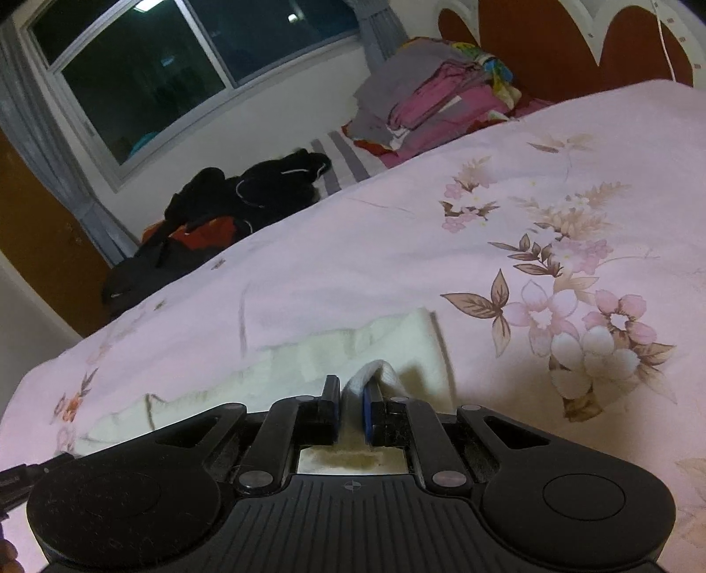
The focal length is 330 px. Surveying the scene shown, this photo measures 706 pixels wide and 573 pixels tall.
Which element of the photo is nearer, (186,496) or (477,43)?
(186,496)

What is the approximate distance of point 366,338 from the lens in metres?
0.23

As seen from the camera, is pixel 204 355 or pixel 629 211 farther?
pixel 204 355

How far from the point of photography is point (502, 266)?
9.06 inches

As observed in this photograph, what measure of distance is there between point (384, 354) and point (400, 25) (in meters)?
1.80

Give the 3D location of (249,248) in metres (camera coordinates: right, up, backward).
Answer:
(-0.130, 0.070, -0.395)

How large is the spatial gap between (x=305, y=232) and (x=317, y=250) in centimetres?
4.3

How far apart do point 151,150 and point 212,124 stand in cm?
40.5

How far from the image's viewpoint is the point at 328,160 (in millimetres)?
1224

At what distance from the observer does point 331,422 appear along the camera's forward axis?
0.10 metres

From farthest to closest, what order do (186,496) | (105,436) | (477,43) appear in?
1. (477,43)
2. (105,436)
3. (186,496)

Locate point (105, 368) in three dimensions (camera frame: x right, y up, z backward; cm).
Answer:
(-34.4, -8.8, -35.7)

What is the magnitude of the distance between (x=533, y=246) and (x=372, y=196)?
0.19 meters

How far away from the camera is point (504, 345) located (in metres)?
0.20

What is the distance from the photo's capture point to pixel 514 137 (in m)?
0.34

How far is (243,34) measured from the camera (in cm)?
120.4

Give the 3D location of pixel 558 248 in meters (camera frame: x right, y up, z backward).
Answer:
(0.158, 0.043, -0.216)

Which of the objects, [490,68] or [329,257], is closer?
[329,257]

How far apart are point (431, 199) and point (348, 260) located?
4.20 inches

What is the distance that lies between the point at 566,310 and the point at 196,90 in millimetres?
1911

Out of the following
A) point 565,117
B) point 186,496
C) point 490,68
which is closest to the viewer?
point 186,496

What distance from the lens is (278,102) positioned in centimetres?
147.6

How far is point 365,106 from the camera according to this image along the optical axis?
1.29 meters
